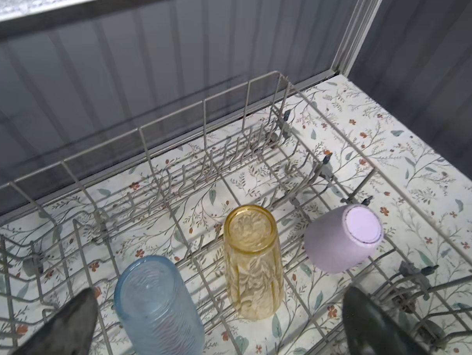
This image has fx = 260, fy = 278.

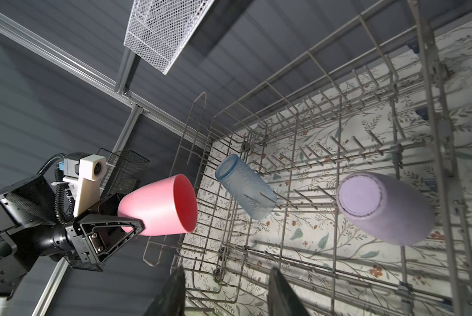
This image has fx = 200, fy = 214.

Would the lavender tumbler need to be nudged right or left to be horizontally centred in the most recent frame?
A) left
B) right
A)
